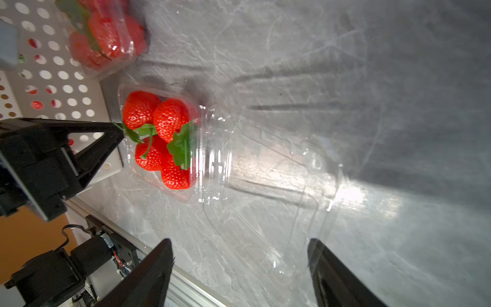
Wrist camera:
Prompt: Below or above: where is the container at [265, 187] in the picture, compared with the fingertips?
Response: In the picture, the container at [265, 187] is above the fingertips.

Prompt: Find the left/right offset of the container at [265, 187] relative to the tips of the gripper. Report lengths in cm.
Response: Something like 2.1 cm to the right.

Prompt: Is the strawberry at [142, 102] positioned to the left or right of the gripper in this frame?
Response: Left for the strawberry at [142, 102].

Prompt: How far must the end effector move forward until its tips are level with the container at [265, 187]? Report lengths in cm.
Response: 6.4 cm along the approach axis.

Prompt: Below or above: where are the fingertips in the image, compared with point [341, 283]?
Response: The fingertips appear above point [341, 283] in the image.

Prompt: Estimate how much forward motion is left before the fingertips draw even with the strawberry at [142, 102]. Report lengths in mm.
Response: Roughly 103 mm.

